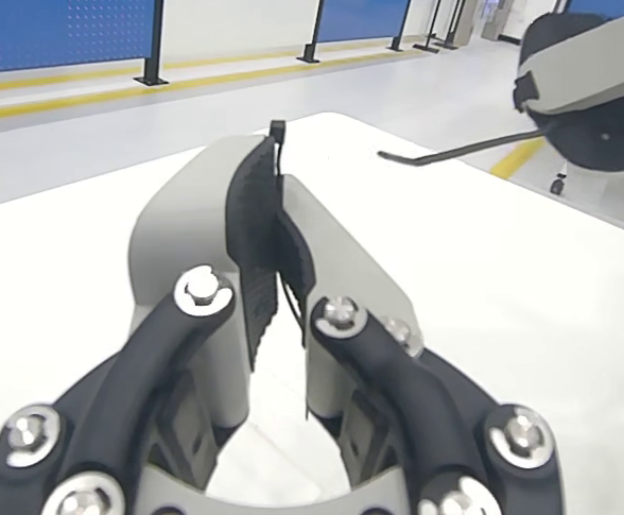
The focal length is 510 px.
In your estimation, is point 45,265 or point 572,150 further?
point 45,265

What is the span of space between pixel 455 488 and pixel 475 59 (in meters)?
4.933

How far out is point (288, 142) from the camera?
2.136 feet

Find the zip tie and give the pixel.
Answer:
[277,136]

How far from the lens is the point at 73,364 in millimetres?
311

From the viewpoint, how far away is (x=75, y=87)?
2.249m

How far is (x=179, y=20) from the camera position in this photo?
8.271 feet

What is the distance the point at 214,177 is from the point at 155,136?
2048 mm

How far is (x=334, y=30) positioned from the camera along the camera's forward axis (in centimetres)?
356.1

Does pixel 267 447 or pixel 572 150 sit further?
pixel 267 447

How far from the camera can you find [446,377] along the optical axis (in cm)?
8.7

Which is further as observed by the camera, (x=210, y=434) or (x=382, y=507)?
(x=210, y=434)

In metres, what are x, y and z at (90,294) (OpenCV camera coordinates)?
(-0.160, 0.028, 0.365)

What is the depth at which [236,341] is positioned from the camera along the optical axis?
93 millimetres

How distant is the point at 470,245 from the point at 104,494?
0.497 meters

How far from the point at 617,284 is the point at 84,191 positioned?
0.524 meters

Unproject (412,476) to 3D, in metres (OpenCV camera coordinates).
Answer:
(0.013, 0.028, 0.072)

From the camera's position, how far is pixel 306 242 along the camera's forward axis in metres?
0.109
